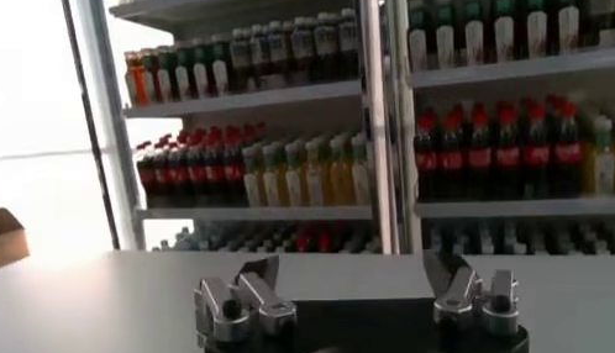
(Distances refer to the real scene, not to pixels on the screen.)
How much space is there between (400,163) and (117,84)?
1792mm

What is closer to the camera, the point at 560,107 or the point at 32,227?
the point at 560,107

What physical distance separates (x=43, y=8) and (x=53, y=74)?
1.161 ft

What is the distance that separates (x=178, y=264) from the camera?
2.461 feet

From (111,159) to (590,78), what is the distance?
2.319 m

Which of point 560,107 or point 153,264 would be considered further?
point 560,107

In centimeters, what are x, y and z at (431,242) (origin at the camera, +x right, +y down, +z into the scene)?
(38.9, 20.6, 125.0)

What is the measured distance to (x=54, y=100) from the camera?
8.138 ft

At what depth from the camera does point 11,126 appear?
2.658m

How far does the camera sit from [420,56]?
3.541ft

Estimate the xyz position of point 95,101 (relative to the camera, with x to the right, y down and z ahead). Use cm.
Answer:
(-115.7, -41.1, 235.0)

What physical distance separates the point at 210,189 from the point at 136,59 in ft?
1.690

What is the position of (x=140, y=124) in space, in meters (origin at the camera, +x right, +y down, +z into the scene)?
(-0.886, -0.280, 2.265)

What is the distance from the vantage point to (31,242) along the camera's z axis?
9.294ft

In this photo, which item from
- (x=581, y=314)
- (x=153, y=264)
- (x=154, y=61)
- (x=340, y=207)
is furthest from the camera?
(x=154, y=61)

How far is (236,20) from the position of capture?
160.0 cm

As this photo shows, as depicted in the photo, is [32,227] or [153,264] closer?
[153,264]

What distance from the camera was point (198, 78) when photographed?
1359 millimetres

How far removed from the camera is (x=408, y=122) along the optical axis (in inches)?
43.34

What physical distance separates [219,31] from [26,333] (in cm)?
132.6

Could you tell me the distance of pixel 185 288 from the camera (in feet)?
2.142

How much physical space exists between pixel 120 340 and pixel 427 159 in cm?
83.2

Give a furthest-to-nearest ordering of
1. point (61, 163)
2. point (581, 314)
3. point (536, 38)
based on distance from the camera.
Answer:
point (61, 163), point (536, 38), point (581, 314)
